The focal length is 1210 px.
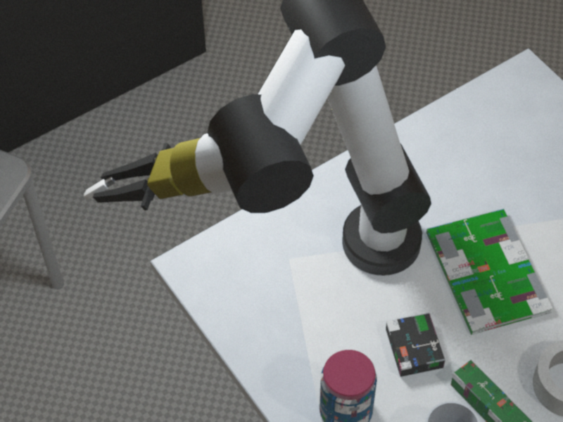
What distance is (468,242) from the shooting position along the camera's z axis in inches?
79.00

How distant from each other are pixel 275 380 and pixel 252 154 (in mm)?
557

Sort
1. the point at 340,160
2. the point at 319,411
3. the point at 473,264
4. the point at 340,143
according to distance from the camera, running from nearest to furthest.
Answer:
the point at 319,411 → the point at 473,264 → the point at 340,160 → the point at 340,143

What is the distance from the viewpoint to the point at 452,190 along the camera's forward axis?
6.828 ft

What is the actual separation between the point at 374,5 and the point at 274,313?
1.622m

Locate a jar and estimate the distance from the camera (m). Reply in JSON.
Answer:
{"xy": [348, 387], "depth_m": 1.733}

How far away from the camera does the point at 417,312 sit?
194.7cm

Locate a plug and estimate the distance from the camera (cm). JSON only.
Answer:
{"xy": [98, 188], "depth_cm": 161.6}

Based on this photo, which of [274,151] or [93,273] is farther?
[93,273]

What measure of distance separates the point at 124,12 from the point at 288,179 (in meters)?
1.625

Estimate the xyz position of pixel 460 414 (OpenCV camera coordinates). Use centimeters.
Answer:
(26.4, 30.0, 178.5)

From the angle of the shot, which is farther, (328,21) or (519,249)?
(519,249)

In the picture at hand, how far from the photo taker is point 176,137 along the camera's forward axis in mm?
3115

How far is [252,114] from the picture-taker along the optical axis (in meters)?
1.463

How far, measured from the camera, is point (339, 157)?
212.2cm

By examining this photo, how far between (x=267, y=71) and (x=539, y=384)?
1599mm

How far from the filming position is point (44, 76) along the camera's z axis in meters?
2.964

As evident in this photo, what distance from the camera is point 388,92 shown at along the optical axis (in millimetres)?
3194

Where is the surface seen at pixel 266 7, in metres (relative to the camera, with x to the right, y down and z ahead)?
(-0.042, -0.566, 3.369)
